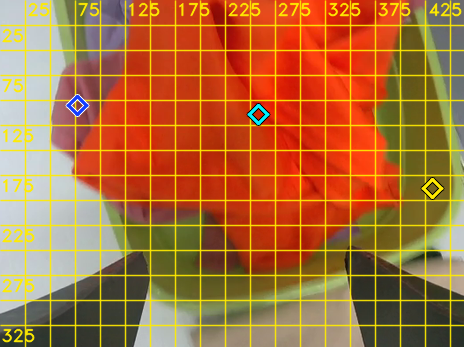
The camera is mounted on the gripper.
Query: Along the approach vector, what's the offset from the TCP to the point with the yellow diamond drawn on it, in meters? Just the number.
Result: 0.124
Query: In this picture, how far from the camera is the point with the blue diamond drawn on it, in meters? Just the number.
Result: 0.242
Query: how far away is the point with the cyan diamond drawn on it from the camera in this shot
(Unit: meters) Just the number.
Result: 0.214
